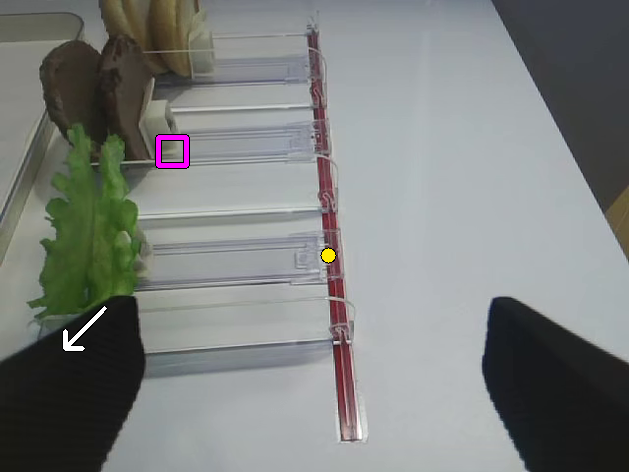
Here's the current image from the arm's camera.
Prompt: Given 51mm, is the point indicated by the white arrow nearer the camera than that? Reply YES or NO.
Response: NO

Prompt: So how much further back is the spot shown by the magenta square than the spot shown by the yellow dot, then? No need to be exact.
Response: 59mm

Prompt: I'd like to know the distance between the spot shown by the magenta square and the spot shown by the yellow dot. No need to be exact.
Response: 163mm

